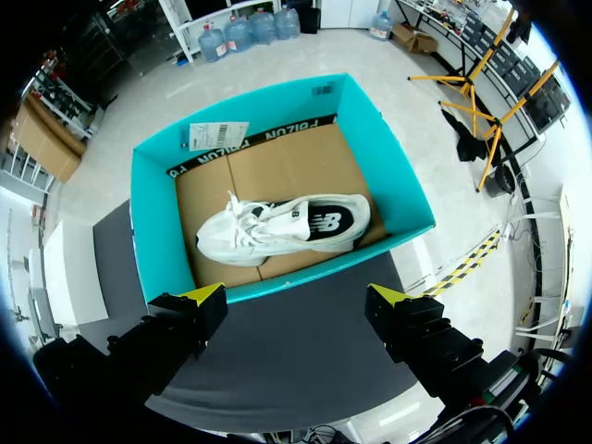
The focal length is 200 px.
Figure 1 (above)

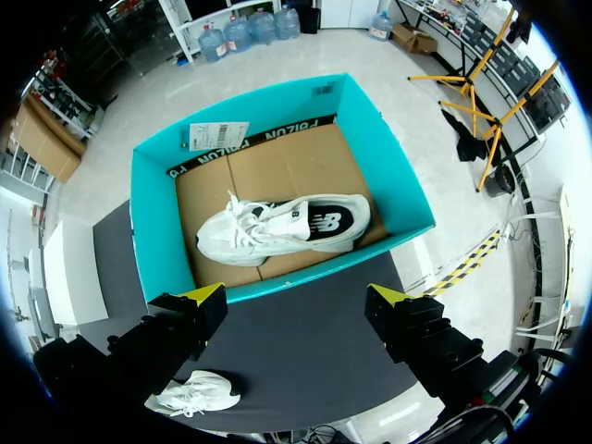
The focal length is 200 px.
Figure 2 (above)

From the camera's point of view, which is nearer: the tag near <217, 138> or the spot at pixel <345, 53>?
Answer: tag near <217, 138>
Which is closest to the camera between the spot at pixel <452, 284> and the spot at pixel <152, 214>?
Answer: spot at pixel <152, 214>
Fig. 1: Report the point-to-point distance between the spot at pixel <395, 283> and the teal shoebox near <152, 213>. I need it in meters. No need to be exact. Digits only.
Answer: 0.47
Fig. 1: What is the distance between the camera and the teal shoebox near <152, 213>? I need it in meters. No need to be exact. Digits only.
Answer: 0.27
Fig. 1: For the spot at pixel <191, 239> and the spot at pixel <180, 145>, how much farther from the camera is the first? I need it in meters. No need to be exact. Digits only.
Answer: 0.06
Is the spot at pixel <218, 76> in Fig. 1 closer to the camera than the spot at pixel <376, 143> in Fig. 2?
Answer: no
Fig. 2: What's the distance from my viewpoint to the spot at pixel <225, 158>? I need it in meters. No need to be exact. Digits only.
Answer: 0.39
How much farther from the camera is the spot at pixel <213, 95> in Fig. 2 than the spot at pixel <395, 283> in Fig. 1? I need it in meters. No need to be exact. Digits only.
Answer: 1.07
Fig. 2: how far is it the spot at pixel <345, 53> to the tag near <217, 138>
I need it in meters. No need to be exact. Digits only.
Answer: 2.09
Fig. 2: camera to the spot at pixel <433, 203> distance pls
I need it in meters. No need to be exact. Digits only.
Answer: 1.16
